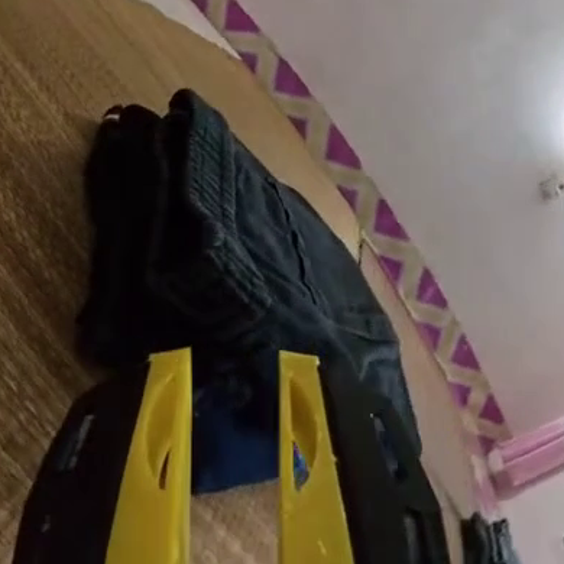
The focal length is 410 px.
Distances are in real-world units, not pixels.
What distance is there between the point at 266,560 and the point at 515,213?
229.2 cm

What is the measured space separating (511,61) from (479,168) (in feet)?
1.994

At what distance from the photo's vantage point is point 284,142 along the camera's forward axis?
1580 mm

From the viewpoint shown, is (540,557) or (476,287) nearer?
(540,557)

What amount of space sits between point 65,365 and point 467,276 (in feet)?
7.695

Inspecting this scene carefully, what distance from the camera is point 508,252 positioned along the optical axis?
7.060ft

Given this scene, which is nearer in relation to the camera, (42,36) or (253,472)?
(253,472)

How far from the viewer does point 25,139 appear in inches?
13.01

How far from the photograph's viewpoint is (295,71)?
83.38 inches

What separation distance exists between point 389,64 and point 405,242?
965 millimetres

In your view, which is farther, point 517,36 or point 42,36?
point 517,36

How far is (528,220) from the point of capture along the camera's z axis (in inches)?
81.48

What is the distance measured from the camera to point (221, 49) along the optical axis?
1762mm

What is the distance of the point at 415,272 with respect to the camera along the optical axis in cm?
229.8

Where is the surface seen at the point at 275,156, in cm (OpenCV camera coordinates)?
(-1.6, -39.1, 126.5)

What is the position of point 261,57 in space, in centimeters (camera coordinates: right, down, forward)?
(-9.2, -124.5, 211.6)

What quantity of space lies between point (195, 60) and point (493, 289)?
195.1cm

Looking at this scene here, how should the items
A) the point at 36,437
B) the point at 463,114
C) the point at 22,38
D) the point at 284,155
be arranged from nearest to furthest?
the point at 36,437, the point at 22,38, the point at 284,155, the point at 463,114

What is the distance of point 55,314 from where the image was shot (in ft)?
0.858

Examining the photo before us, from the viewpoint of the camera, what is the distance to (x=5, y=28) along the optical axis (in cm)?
39.7

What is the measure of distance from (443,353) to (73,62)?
238.6 centimetres

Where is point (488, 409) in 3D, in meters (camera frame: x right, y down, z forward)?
(1.366, 0.785, 2.422)

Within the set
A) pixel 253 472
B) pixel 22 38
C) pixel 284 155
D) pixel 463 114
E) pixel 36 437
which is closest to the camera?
pixel 36 437
